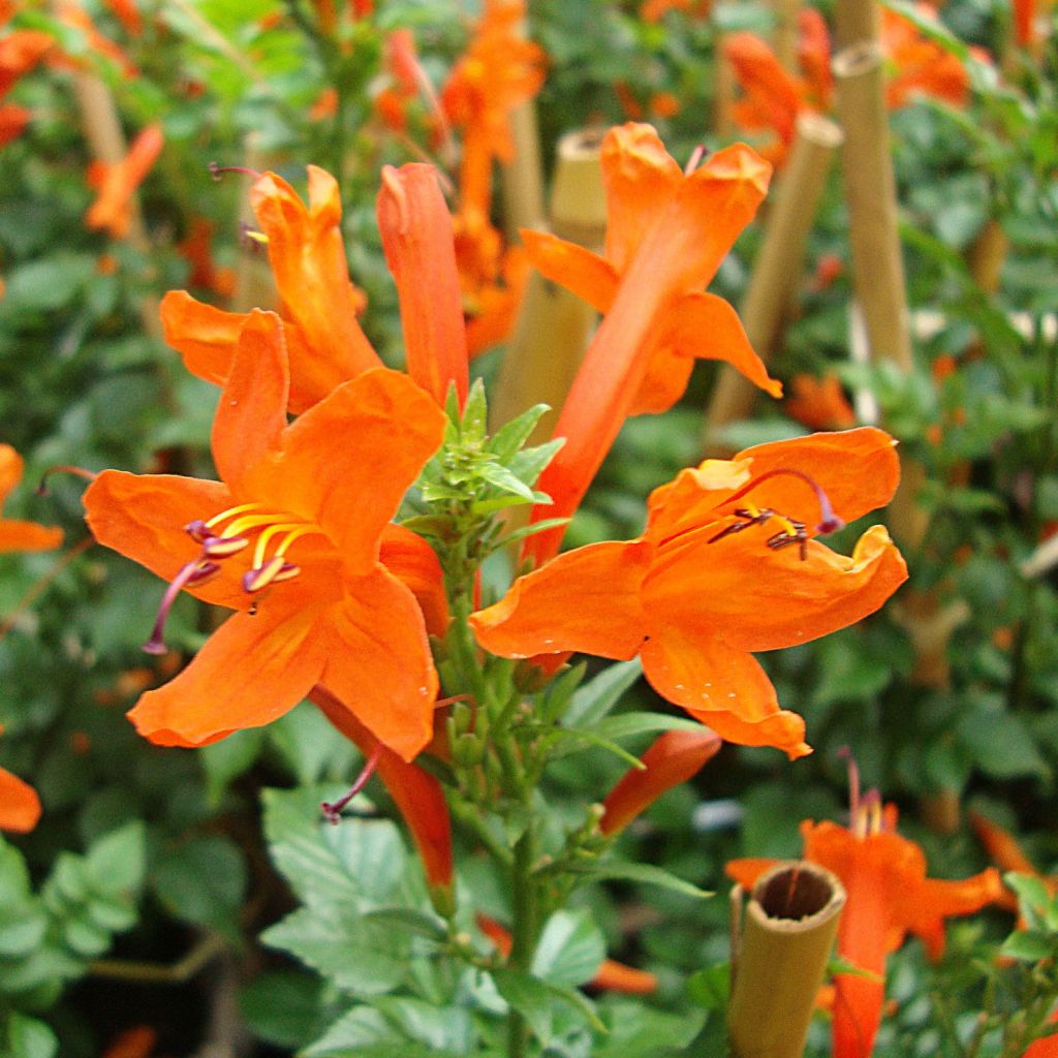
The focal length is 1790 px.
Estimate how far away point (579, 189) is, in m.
0.301
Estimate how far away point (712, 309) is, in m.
0.225
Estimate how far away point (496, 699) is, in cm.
22.0
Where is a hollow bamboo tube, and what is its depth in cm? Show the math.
Pixel: (777, 262)
Edge pixels: (713, 446), (825, 120)
Apparent span = √((825 - 713)² + (446 - 120)²) = 345 px
True span ≈ 7.7 cm
Distance = focal length · true span / apparent span = 1790 · 7.7 / 345 = 40.0 cm
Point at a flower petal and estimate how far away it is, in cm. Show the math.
Pixel: (768, 586)
Edge pixels: (644, 592), (906, 578)
Apparent span = √((906 - 644)² + (592 - 578)²) = 262 px
True span ≈ 3.0 cm
Distance = focal length · true span / apparent span = 1790 · 3.0 / 262 = 20.5 cm
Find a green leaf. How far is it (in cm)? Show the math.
Pixel: (636, 876)
Edge pixels: (564, 864), (713, 894)
Apparent span = √((713 - 564)² + (894 - 864)²) = 152 px
True span ≈ 1.9 cm
Distance = focal length · true span / apparent span = 1790 · 1.9 / 152 = 22.4 cm
